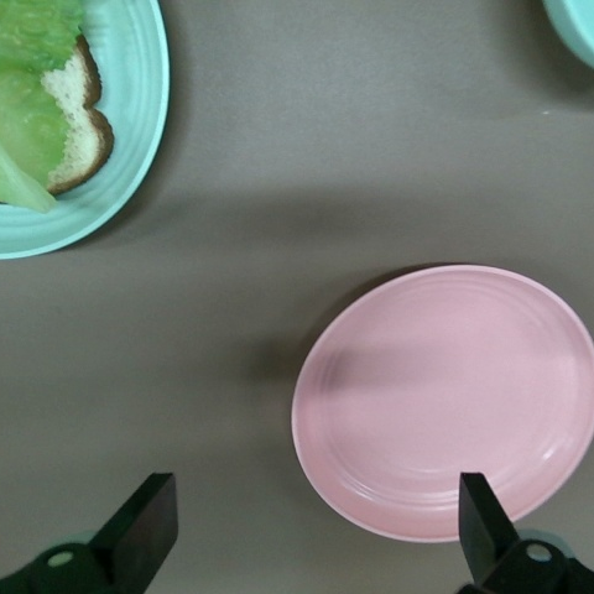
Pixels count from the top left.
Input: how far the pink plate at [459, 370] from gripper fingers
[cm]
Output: About 17.4 cm.
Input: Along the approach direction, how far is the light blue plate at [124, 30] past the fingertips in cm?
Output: About 8.8 cm.
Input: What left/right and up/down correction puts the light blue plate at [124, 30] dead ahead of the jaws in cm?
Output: 10.1 cm to the left; 19.0 cm up.
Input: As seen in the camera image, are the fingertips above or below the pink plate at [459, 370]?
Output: Below.
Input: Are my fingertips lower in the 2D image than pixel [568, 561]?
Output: No.
